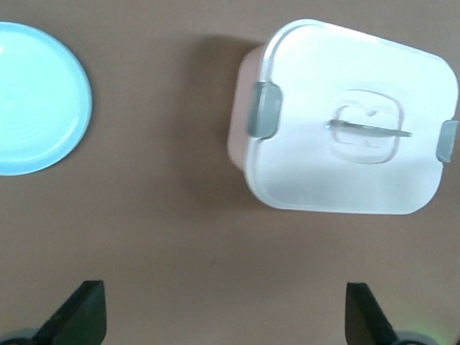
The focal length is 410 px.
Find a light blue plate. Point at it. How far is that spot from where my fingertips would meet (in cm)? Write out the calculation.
Where the fingertips would meet: pixel (225, 304), depth ≈ 16.4 cm
Light blue plate: pixel (2, 93), depth ≈ 49.5 cm
Ahead = object depth − fingertip depth = 49.5 − 16.4 = 33.1 cm
Right of the fingertips ≈ -29.3 cm
Down from the fingertips ≈ -13.3 cm
Total distance = √(ahead² + right² + down²) = √(33.1² + (-29.3)² + (-13.3)²) = 46.2 cm
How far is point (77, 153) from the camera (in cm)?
54.7
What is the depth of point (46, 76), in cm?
51.1
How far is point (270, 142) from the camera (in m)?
0.491
